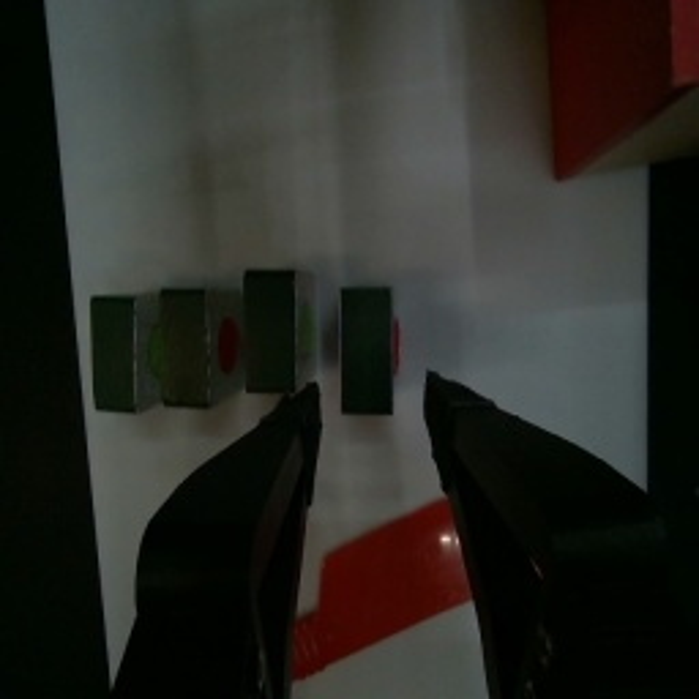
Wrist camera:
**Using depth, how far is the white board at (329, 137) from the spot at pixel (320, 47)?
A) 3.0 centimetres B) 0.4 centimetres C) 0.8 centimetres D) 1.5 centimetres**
A)

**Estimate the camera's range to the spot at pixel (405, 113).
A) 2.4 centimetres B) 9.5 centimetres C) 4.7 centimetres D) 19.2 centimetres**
D)

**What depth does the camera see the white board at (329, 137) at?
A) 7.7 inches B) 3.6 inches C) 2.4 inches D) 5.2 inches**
A)

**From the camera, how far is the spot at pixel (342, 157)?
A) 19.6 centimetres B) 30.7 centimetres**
A)

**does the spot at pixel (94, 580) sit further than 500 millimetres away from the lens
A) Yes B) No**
B)

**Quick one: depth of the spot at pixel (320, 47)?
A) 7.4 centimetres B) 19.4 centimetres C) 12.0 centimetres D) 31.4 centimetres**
B)

